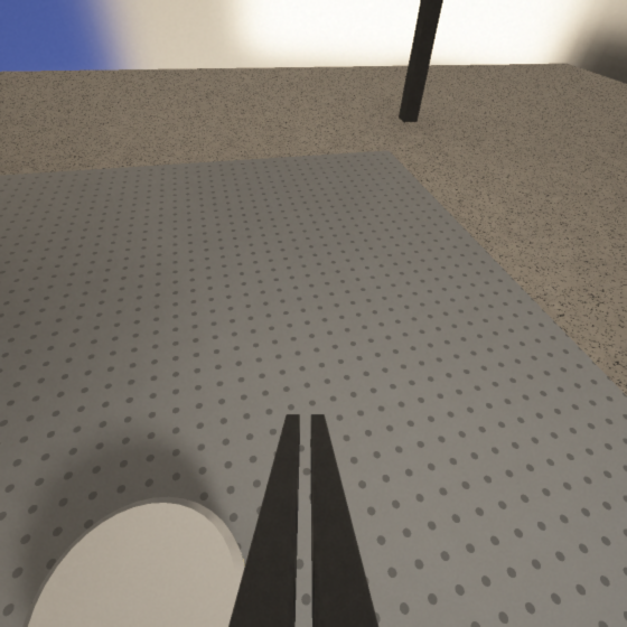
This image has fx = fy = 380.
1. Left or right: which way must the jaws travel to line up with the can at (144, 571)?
The answer is left.
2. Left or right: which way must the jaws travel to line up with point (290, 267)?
The answer is left.
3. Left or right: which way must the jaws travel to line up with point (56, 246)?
The answer is left.
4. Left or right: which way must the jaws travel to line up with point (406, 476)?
The answer is right.
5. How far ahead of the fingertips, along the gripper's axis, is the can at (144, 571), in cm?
1.3 cm more.
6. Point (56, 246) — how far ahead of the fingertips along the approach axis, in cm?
Point (56, 246) is 27.6 cm ahead.
